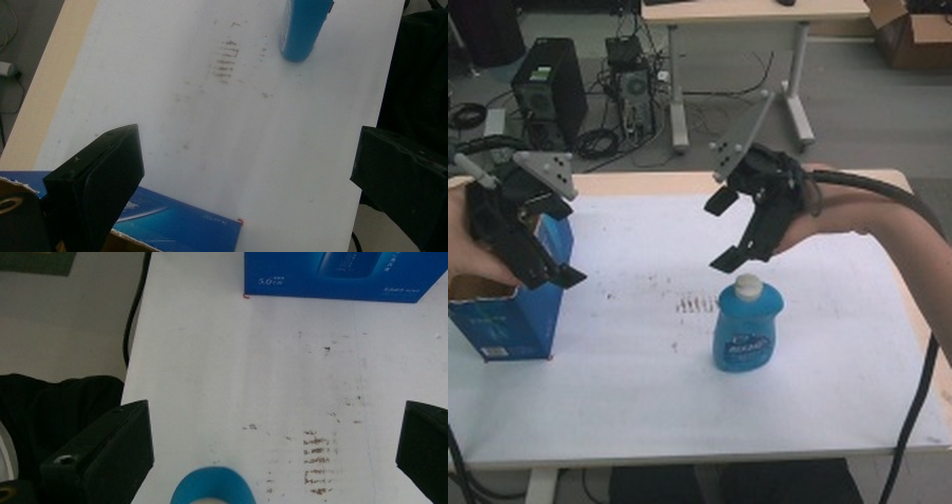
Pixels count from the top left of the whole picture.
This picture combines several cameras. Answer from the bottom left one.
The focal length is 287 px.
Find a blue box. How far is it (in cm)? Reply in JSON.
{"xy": [357, 270], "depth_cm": 35.1}
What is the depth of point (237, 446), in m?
0.33
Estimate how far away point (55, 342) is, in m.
1.12
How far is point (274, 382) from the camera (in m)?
0.36
